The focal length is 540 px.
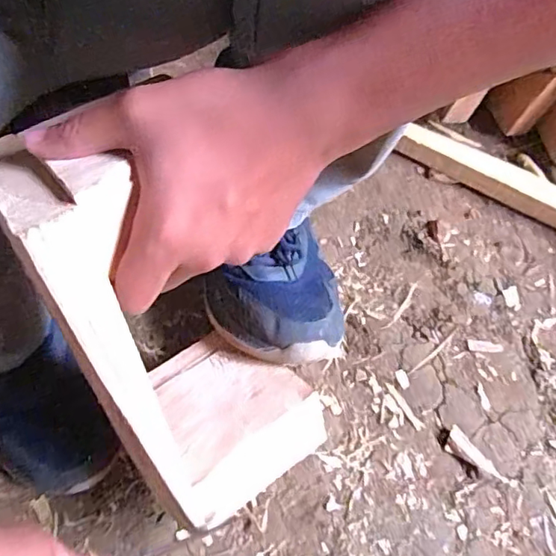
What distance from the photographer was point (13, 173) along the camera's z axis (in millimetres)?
253

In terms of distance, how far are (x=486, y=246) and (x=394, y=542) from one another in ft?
0.93

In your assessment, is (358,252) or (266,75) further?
(358,252)

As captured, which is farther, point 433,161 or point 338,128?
point 433,161

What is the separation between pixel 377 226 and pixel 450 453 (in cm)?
21.4

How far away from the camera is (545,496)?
0.48m

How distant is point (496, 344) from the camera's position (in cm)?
53.1

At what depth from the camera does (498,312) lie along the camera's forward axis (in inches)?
21.38

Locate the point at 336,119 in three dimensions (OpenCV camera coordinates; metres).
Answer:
(0.024, -0.070, 0.230)

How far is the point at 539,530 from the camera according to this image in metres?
0.47

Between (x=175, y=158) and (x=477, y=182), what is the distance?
1.429 feet

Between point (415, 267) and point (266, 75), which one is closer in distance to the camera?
point (266, 75)

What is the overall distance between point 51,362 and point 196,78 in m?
0.29

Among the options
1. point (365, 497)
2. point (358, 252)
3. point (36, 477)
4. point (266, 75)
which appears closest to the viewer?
point (266, 75)

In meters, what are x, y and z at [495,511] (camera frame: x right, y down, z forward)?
(0.165, 0.175, 0.475)

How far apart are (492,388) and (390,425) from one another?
0.10m

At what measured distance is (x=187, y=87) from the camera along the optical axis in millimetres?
226

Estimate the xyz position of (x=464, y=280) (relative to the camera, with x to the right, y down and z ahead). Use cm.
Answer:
(17.7, -0.4, 55.5)

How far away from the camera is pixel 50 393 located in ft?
1.40

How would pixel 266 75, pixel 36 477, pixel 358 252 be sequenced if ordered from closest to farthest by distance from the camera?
pixel 266 75 < pixel 36 477 < pixel 358 252

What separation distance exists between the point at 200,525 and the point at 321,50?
1.014 ft

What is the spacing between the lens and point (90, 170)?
23.4 cm

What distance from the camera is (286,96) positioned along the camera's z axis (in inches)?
8.83
